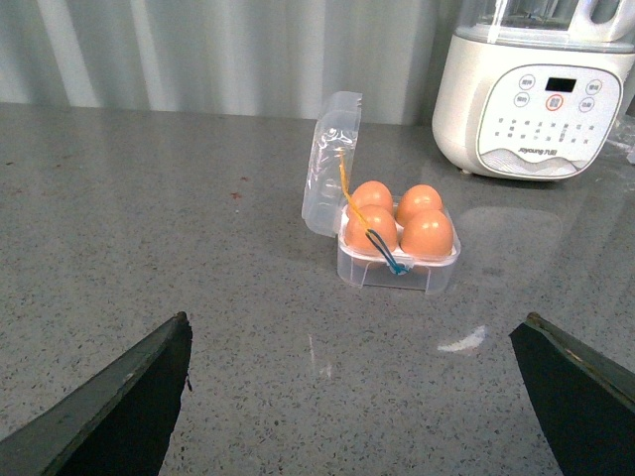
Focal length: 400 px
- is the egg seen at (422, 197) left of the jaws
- no
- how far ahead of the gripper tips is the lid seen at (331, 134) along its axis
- 23.9 centimeters
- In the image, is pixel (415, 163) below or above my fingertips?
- above
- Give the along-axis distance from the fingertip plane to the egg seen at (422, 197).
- 24.5 centimeters
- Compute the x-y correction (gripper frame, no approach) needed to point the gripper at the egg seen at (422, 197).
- right by 8.4 centimeters and down by 7.0 centimeters
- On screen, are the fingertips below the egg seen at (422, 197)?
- yes
